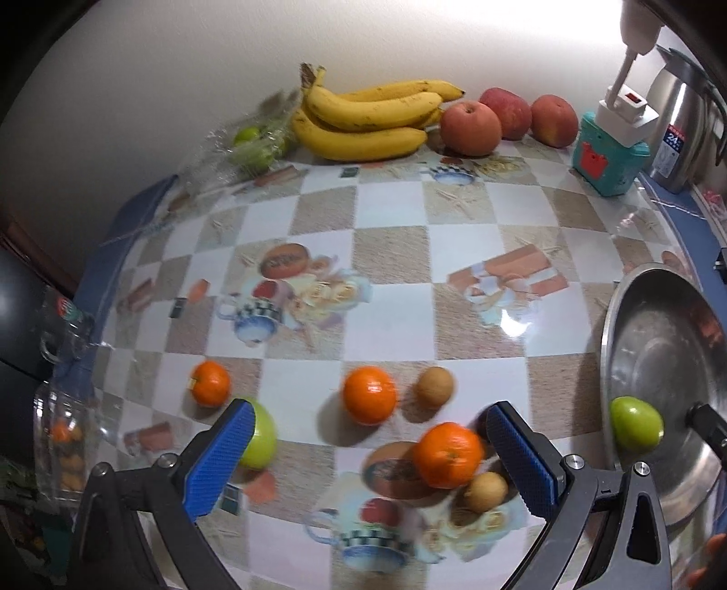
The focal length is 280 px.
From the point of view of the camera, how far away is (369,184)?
271mm

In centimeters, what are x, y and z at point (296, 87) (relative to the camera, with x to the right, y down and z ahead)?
(-11.3, -36.3, 31.2)

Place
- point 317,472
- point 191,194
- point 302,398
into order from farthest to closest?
point 191,194
point 302,398
point 317,472

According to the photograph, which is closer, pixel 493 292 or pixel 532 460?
pixel 532 460

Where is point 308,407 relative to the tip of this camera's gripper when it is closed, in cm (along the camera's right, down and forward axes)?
(-4.2, 2.9, 6.0)

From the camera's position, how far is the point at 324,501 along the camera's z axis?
0.16 metres

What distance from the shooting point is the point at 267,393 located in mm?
200

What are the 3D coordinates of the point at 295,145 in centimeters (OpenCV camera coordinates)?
(-10.5, -24.9, 33.3)

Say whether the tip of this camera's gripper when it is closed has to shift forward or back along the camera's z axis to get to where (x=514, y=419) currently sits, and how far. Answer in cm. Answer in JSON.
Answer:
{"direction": "back", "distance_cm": 4.0}

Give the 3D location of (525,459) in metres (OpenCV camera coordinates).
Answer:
(0.052, 0.047, 0.074)

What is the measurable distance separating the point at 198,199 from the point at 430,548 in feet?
1.62

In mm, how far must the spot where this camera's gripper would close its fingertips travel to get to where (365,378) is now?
29

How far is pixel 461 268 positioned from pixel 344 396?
13.6cm

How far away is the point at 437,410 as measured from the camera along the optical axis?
0.17 metres

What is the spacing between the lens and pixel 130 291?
11.40 inches

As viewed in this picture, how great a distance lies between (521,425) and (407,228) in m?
0.20

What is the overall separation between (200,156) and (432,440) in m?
0.50

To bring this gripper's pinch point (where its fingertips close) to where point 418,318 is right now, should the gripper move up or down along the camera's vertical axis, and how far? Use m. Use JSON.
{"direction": "up", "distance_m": 0.035}

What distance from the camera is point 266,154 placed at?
0.30m

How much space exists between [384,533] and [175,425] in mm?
201

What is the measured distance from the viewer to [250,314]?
9.13 inches

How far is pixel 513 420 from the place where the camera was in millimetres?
90

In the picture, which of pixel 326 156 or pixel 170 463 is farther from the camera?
pixel 326 156

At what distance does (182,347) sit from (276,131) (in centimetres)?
28.2

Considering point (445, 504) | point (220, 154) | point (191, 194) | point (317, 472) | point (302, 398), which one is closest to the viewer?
point (445, 504)

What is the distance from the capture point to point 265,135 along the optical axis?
29.5 cm

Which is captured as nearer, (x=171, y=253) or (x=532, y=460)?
(x=532, y=460)
